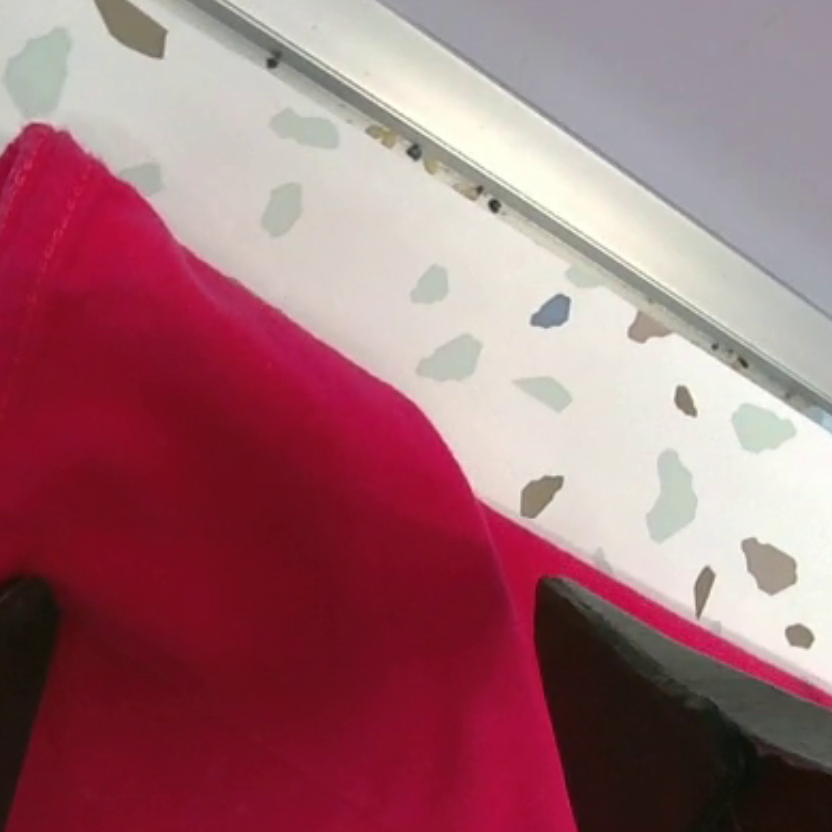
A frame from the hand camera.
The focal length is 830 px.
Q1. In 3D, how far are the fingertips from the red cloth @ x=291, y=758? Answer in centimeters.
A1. 3.5

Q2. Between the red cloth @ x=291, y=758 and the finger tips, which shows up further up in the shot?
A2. the finger tips

